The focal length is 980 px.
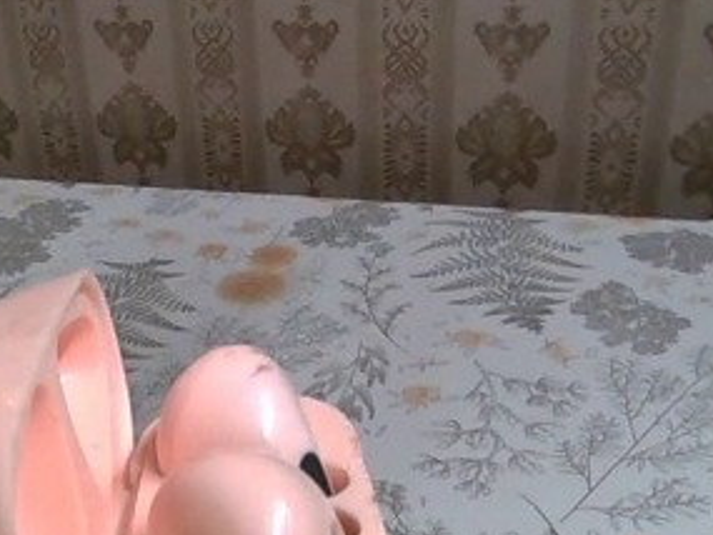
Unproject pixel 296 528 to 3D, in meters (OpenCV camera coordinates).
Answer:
(-0.004, 0.017, 0.062)

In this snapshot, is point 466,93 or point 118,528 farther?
point 466,93

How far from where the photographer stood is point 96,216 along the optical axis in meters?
0.656

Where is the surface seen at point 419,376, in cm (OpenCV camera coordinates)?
(2.9, 5.3, 47.3)

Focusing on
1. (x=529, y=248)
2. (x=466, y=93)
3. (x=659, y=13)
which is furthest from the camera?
(x=466, y=93)

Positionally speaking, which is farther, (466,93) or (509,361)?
(466,93)

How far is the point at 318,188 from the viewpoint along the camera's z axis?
2.432 ft

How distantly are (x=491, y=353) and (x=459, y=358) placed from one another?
0.056ft

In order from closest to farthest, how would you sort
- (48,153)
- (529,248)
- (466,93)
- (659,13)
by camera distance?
(529,248), (659,13), (466,93), (48,153)

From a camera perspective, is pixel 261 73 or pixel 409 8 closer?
pixel 409 8

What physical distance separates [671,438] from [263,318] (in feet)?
0.699

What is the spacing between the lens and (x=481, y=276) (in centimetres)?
56.6

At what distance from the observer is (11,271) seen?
58.3 cm

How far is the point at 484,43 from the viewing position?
26.15 inches

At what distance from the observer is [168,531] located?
2.50 inches

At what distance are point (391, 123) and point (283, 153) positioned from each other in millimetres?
86

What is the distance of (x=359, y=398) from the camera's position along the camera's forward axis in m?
0.458

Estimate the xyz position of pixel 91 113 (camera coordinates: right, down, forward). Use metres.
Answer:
(-0.210, -0.122, 0.759)

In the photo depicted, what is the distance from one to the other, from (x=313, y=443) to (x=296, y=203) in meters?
0.582

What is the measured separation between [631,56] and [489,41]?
0.090 metres

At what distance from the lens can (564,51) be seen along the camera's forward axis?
0.655 meters

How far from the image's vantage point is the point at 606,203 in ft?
2.279

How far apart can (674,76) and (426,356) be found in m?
0.282
